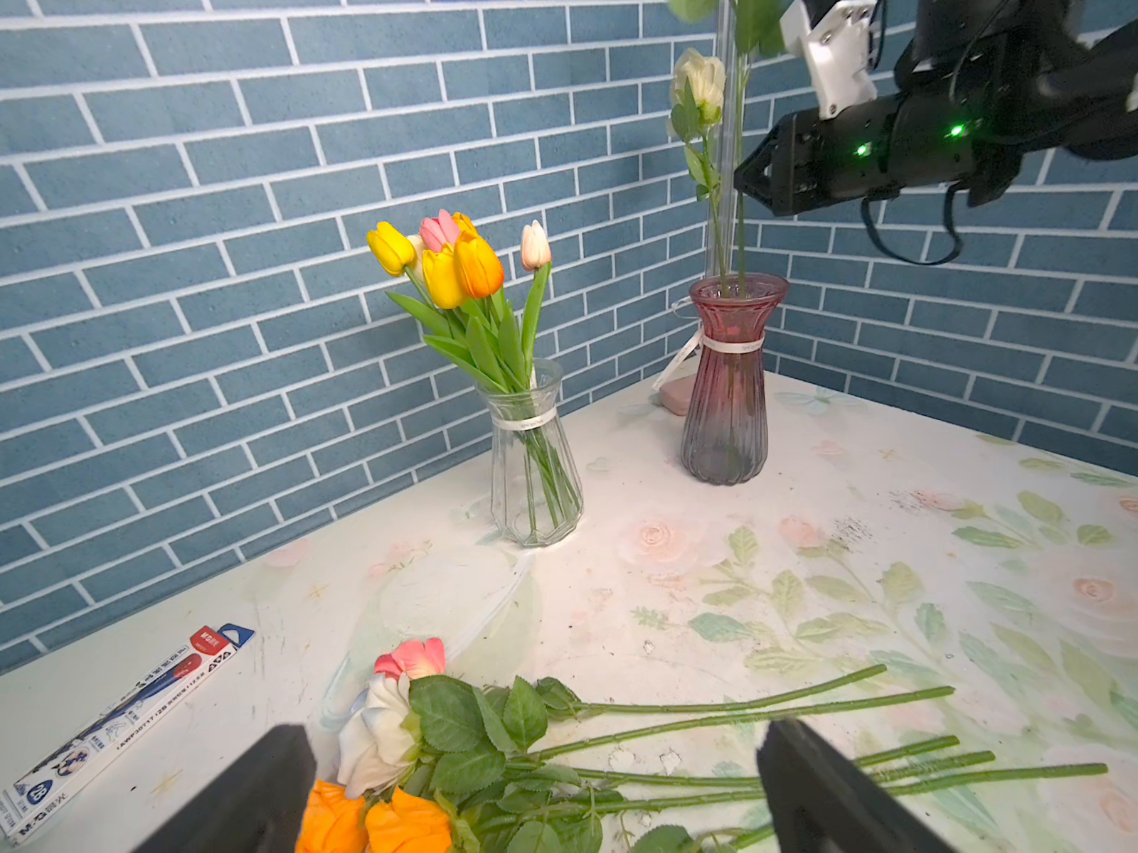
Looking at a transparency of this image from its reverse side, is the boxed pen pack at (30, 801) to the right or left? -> right
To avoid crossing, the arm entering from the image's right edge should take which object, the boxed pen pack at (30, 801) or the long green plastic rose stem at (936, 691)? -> the long green plastic rose stem
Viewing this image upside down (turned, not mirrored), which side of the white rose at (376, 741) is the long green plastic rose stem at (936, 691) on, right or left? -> left
